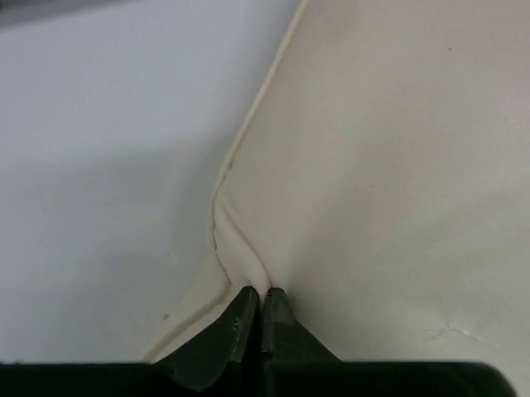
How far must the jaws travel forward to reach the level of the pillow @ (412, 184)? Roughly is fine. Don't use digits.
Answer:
Four centimetres
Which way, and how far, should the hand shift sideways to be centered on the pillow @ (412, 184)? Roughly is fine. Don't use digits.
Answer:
Right by six centimetres
